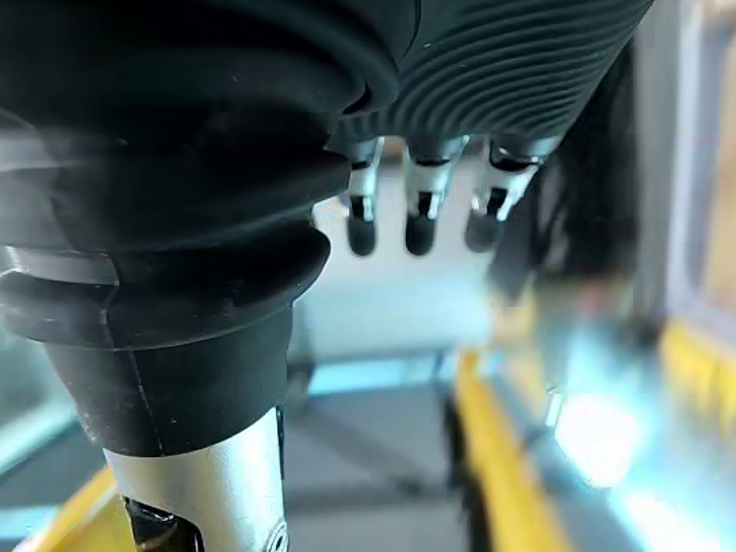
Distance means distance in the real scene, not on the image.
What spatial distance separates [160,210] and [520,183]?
116 millimetres

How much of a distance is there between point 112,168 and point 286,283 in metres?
0.027

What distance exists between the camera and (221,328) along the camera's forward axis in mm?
59

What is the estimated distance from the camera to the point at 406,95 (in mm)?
78

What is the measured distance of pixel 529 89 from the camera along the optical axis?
7.8 centimetres

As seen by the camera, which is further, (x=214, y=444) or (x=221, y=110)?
(x=214, y=444)

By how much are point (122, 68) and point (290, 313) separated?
0.145 ft

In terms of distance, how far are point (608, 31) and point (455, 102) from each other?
26mm

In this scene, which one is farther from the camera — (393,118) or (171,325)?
(393,118)

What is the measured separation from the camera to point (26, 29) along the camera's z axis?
1.57 inches

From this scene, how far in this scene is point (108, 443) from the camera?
2.71 inches

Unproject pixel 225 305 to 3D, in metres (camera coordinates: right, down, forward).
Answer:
(-0.021, 0.004, 0.059)

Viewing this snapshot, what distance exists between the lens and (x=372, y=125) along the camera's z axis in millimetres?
88

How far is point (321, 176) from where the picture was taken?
0.208 feet

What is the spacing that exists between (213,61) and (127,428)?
0.190ft

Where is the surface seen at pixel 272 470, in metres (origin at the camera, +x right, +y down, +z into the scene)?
(-0.021, 0.042, 0.086)

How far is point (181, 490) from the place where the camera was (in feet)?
0.242

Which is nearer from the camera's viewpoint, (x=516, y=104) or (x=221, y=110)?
(x=221, y=110)

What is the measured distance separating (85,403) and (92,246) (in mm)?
31

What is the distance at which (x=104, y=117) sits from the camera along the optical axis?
0.151 feet

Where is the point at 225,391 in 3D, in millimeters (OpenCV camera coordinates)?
(-25, 20, 69)
